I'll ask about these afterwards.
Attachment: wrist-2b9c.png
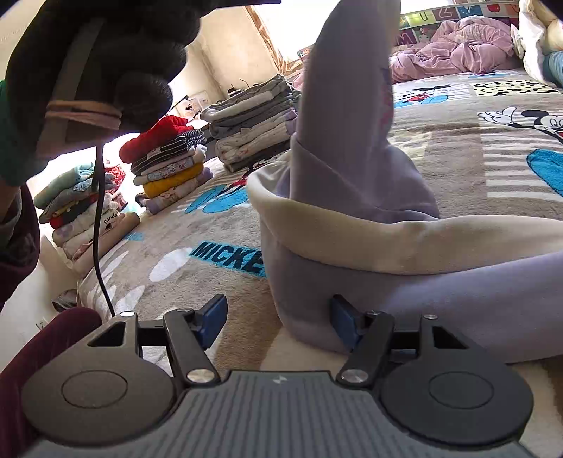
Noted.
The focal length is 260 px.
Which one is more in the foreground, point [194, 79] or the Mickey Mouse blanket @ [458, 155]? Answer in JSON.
{"value": "Mickey Mouse blanket @ [458, 155]"}
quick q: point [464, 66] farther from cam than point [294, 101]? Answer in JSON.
{"value": true}
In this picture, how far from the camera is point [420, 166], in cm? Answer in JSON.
{"value_cm": 26.3}
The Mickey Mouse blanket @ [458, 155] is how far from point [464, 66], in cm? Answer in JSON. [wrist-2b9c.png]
{"value_cm": 112.4}
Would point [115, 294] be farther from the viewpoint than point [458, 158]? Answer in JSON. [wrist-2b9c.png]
{"value": true}
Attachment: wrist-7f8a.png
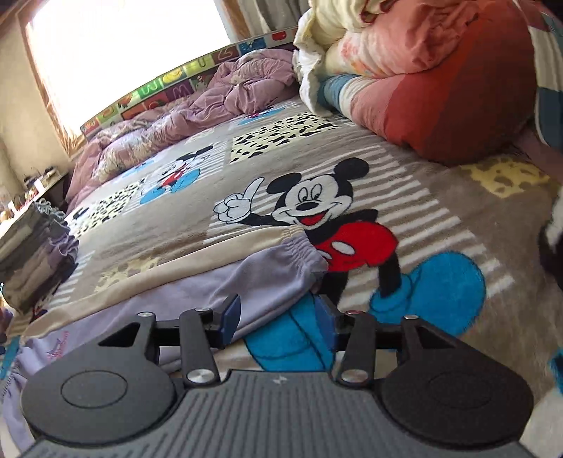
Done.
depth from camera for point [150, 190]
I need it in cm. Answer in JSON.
{"value_cm": 67.1}
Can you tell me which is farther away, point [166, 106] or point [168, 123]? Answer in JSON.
{"value": "point [166, 106]"}
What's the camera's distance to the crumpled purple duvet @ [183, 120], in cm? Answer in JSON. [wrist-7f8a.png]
{"value_cm": 117.1}
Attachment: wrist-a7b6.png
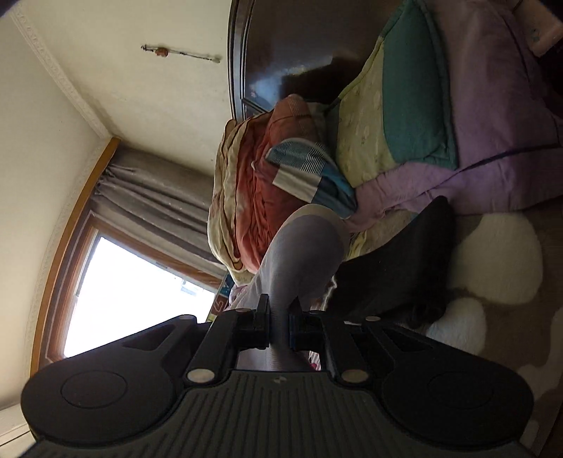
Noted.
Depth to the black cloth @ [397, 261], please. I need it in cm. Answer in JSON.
{"value_cm": 26.4}
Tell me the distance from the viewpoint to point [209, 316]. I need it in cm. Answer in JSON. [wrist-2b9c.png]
{"value_cm": 10.5}
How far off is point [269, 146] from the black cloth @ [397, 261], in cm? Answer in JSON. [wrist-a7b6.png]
{"value_cm": 44.6}
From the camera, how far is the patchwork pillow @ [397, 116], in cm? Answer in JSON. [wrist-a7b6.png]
{"value_cm": 26.4}
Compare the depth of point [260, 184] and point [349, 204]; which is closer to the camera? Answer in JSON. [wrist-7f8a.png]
{"value": "point [349, 204]"}
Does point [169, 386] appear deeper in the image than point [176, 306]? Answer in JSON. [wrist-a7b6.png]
{"value": false}
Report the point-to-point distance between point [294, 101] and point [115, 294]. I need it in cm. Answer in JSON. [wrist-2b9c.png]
{"value_cm": 56.5}
